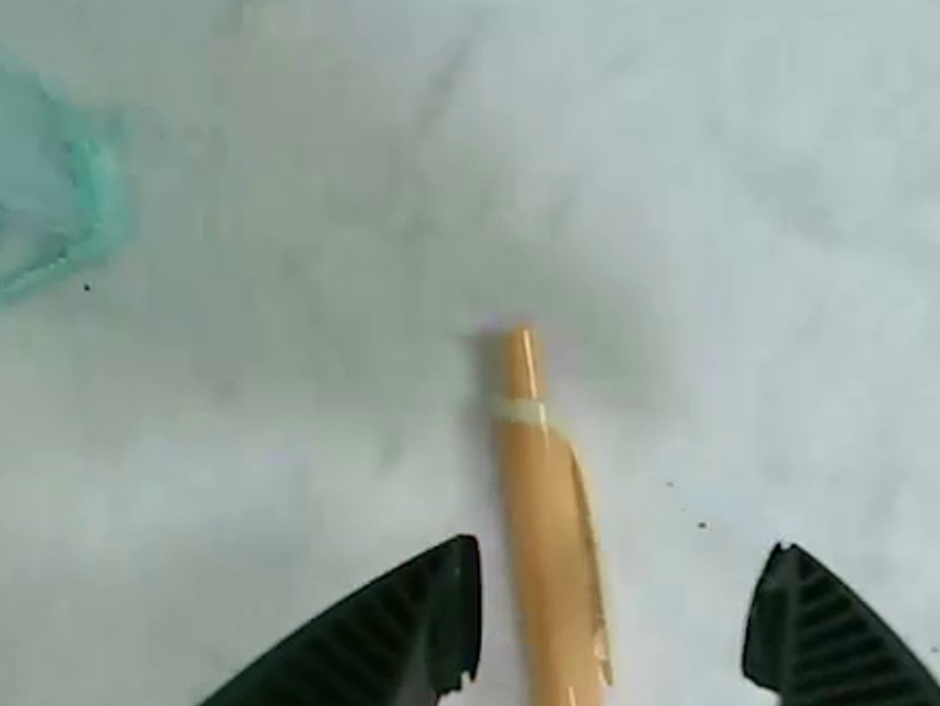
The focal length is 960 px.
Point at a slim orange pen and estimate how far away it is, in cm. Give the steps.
Location: (548, 544)
Edges: (521, 633), (608, 621)
Size in pixels = sqrt((608 - 521)^2 + (633 - 621)^2) = 88 px
True size: about 1.6 cm
Distance from the camera = focal length * true size / size in pixels = 960 * 1.6 / 88 = 17.5 cm
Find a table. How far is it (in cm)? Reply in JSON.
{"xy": [900, 158], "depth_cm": 17.3}
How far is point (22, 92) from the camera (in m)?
0.156
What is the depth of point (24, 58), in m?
0.155
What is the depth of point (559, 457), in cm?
17.1
